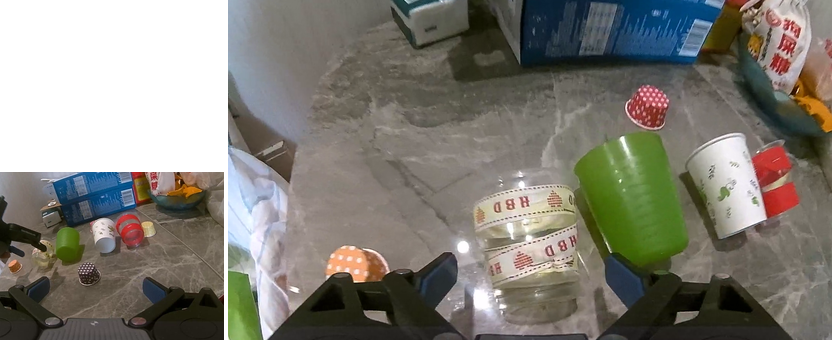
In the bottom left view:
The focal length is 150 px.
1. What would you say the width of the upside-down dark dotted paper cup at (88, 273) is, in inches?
1.9 inches
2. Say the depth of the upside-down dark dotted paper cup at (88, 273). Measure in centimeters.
29.4 centimeters
